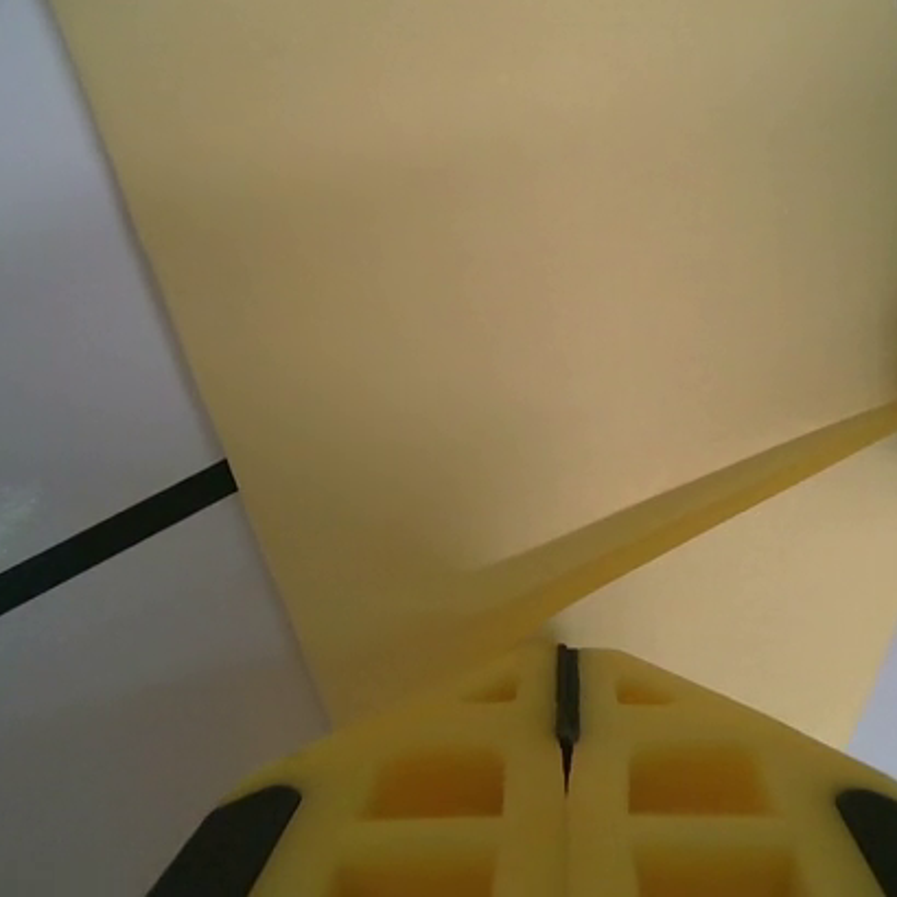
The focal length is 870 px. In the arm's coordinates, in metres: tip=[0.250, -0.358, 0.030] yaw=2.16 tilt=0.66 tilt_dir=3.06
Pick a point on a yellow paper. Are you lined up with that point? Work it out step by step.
Yellow paper: pixel (523, 154)
Where the gripper would land if lowered vertically: (498, 645)
Gap right in the picture ≈ 0.002 m
Gap up in the picture ≈ 0.065 m
Picture right, in the arm's axes = (cos(yaw), sin(yaw)) = (cos(2.16), sin(2.16)) = (-0.556, 0.831)
Picture up, in the arm's axes = (-sin(yaw), cos(yaw)) = (-0.831, -0.556)
Move = gap right × picture right + gap up × picture up = 0.002 × (-0.556, 0.831) + 0.065 × (-0.831, -0.556) = (-0.055, -0.034) m
New position = tip + move = (0.250, -0.358) + (-0.055, -0.034) = (0.195, -0.392) m
Distance to move = √((-0.055)² + (-0.034)²) = 0.065 m
Lined up (within 0.02 m)? 0.065 ≥ 0.02, so no
